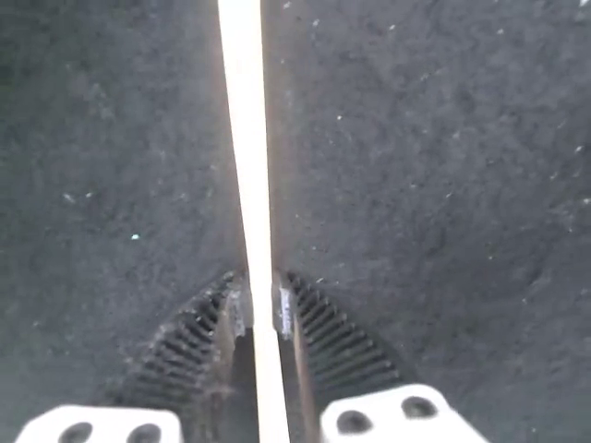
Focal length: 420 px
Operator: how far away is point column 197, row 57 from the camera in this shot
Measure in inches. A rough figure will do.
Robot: 4 in
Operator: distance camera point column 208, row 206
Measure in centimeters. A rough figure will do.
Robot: 11 cm
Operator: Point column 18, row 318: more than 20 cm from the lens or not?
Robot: No
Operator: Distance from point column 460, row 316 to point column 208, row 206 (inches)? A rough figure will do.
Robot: 3 in
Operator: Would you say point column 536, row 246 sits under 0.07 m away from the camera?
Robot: No
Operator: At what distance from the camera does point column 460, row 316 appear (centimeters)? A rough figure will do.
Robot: 13 cm
